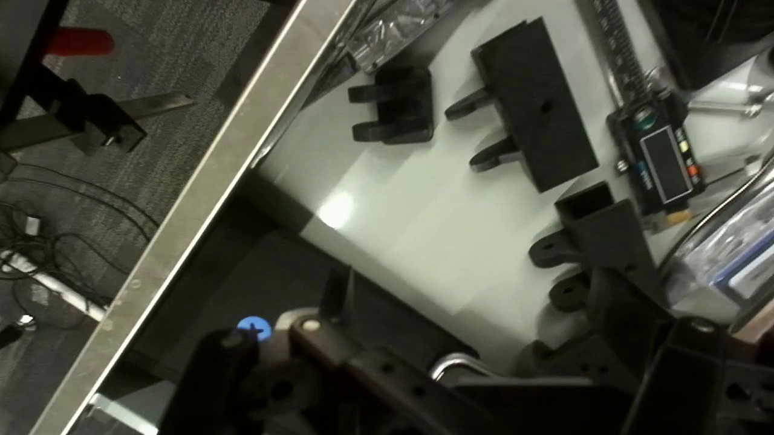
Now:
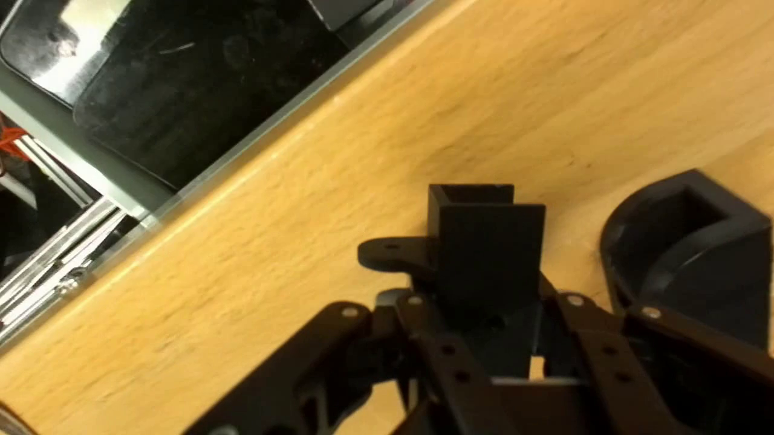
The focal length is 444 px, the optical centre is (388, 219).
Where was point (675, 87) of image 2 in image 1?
out of view
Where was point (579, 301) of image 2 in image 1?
on the gripper
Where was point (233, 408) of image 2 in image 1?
on the gripper
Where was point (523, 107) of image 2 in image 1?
out of view
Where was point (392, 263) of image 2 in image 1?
moved
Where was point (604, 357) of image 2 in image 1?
on the gripper
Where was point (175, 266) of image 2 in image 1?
out of view
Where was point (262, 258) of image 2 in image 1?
out of view
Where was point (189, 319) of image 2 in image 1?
out of view
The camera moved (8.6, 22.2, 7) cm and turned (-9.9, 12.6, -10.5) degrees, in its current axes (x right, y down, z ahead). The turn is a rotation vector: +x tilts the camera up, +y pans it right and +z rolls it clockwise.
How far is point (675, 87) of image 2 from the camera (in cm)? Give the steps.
In image 1: out of view, so can't triangulate
Depth by eye ≈ 16.4 cm
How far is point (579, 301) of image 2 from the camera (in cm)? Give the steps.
In image 1: it moves with the camera, so can't triangulate
Depth by eye ≈ 12.8 cm
